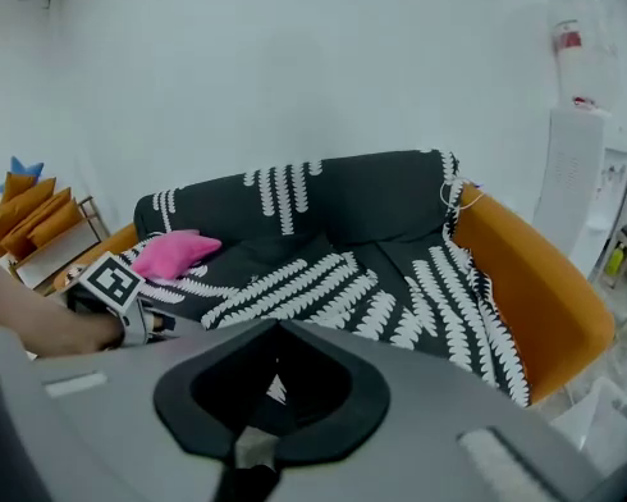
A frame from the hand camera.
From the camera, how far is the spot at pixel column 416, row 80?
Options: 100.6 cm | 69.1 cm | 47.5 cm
47.5 cm
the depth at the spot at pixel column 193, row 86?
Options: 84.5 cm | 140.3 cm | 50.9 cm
50.9 cm
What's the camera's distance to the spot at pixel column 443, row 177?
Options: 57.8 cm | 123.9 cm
57.8 cm
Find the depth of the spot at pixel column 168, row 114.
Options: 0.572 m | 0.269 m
0.572 m
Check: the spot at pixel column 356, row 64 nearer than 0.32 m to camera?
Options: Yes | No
No
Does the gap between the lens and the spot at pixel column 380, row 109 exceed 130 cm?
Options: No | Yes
No
